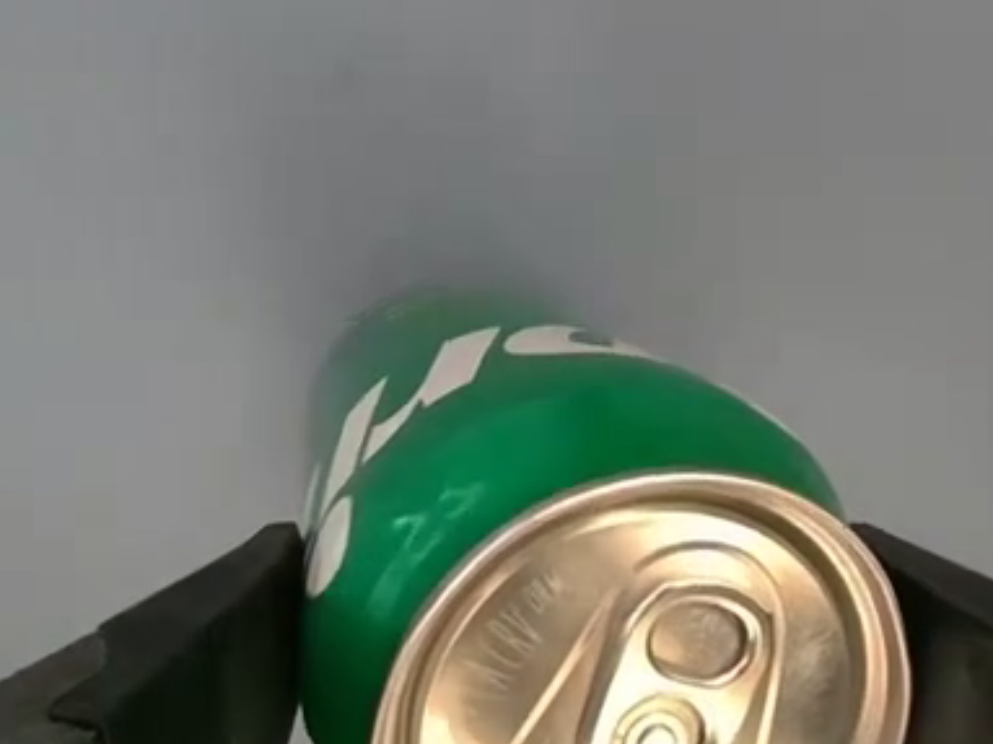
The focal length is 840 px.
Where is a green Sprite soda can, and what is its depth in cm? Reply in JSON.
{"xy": [607, 677], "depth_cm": 7.9}
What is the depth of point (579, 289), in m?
0.182
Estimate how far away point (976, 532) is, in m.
0.201
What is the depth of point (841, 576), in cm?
8.1
